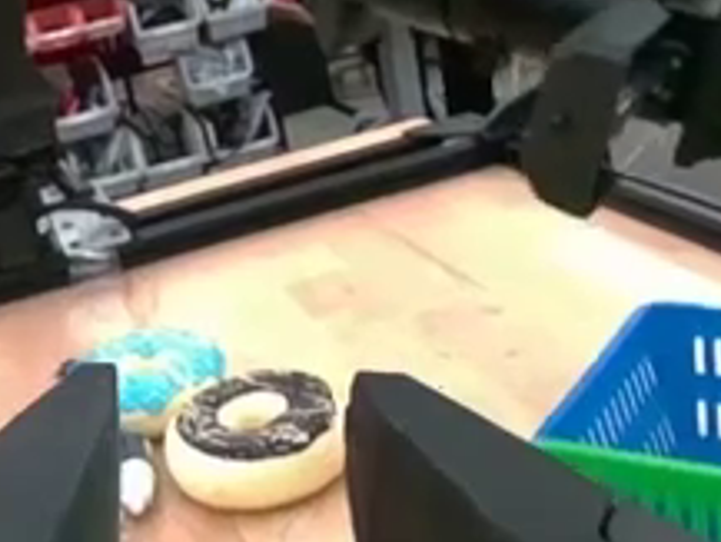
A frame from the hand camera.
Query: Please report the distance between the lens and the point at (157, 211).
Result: Its depth is about 81.0 centimeters.
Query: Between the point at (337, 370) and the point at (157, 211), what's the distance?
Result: I get 30.3 centimeters.
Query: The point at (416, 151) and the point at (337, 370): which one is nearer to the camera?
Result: Should be the point at (337, 370).
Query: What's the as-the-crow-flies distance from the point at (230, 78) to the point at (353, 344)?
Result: Around 188.9 centimeters.
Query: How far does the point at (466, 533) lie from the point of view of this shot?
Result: 8.0 centimeters, roughly.
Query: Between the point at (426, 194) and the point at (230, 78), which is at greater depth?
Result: The point at (230, 78) is the more distant one.
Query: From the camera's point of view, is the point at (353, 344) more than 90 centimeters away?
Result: no
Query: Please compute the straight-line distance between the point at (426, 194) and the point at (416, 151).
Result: Around 4.8 centimeters, point to point.
